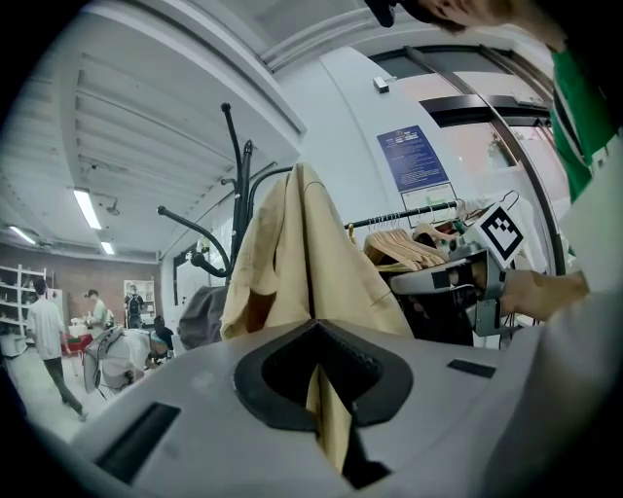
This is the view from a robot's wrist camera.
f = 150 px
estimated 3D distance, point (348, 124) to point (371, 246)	40.5 inches.
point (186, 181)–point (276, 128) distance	56.5 inches.
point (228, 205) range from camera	62.7 inches.
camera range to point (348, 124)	36.6 inches.
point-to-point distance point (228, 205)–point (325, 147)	51.1 inches.
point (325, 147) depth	39.8 inches.
